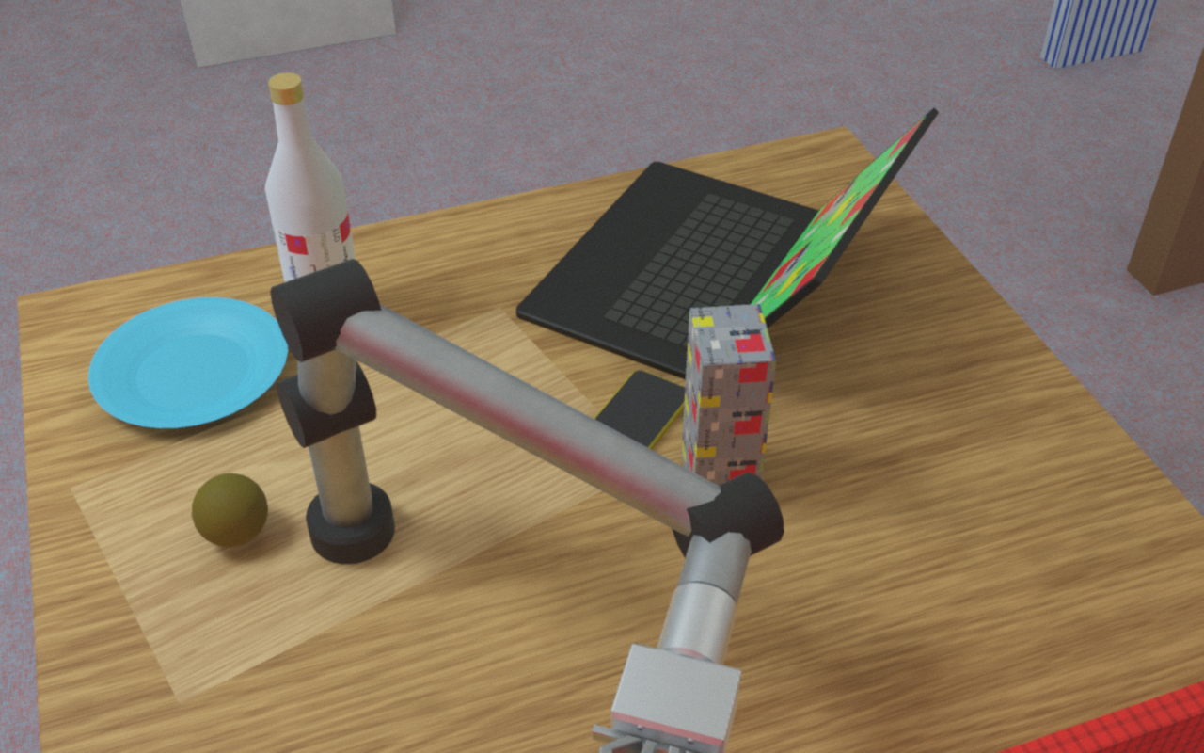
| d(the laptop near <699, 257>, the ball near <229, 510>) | 0.6m |
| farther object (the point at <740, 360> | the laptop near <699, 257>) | the laptop near <699, 257> |
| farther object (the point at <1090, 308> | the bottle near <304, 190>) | the point at <1090, 308> |
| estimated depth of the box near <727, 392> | 1.1m |
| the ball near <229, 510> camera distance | 1.2m |
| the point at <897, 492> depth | 1.2m |
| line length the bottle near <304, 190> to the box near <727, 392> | 0.5m |
